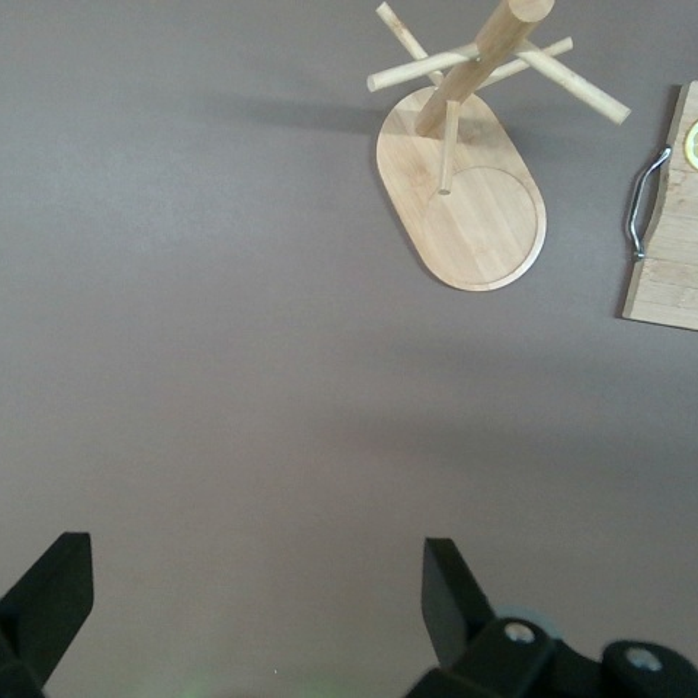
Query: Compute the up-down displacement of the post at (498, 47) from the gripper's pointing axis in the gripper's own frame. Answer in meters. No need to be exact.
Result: 0.23 m up
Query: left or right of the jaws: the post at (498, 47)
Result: right
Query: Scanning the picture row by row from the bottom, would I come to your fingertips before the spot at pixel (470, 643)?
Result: no
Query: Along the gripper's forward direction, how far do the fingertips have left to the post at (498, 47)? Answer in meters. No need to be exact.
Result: 0.19 m
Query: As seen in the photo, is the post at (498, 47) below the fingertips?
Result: no
